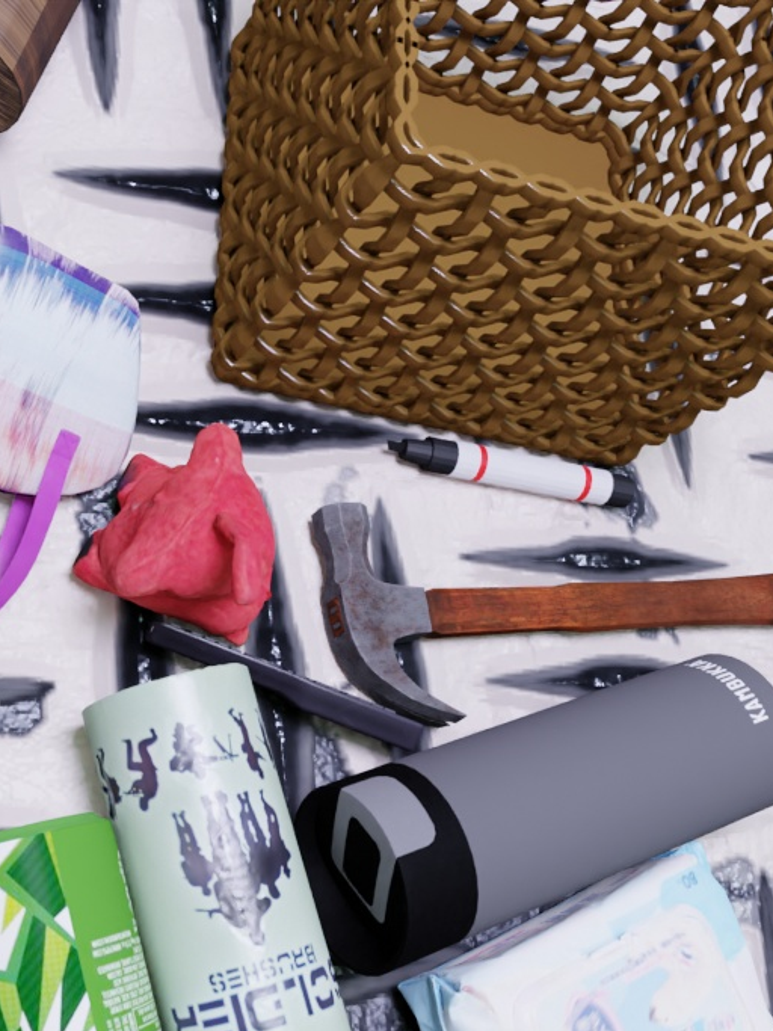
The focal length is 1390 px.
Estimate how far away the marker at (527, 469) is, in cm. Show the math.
Edge pixels: (387, 445), (636, 492)
Physical size across the line of sight ≈ 13.5 cm
Size in pixels = √((636 - 387)² + (492 - 445)²) = 253 px
Distance from the camera = focal length × physical size / size in pixels = 1390 × 13.5 / 253 = 74.2 cm
